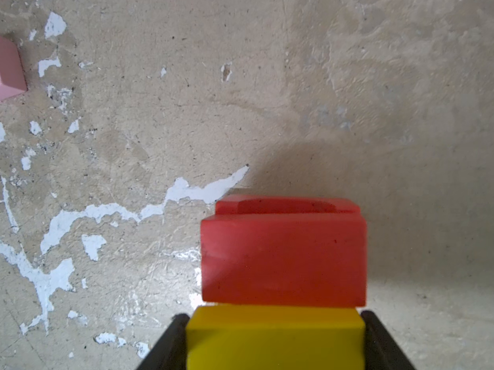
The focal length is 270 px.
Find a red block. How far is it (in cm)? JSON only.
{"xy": [282, 247], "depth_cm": 9.6}
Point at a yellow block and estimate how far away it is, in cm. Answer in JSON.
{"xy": [274, 360], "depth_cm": 7.8}
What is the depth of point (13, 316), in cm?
17.4
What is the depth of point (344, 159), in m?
0.150
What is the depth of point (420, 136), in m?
0.146
